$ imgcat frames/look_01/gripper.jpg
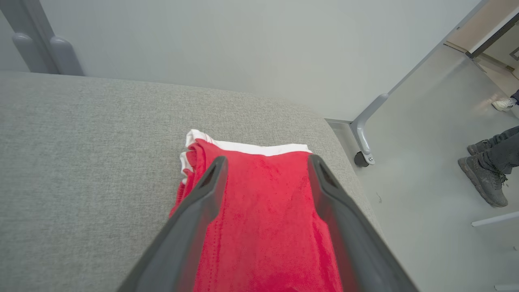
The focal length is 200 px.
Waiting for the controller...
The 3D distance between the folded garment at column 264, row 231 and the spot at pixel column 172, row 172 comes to 10.3cm.
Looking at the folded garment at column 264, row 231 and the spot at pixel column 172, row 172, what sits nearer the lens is the folded garment at column 264, row 231.
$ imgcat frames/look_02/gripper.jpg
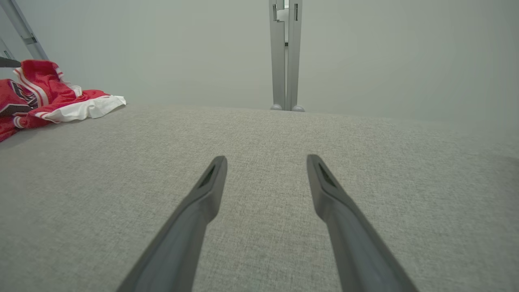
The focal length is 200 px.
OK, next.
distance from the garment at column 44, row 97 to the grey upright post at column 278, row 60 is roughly 52.1cm
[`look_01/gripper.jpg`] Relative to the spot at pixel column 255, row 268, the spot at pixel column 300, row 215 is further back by 3.8cm.
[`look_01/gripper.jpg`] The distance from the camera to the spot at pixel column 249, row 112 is 28.5cm.
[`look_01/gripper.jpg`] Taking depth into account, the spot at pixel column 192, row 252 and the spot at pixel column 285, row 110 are 27.8cm apart.
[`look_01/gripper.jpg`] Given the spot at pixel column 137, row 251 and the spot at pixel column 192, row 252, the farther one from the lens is the spot at pixel column 137, row 251.
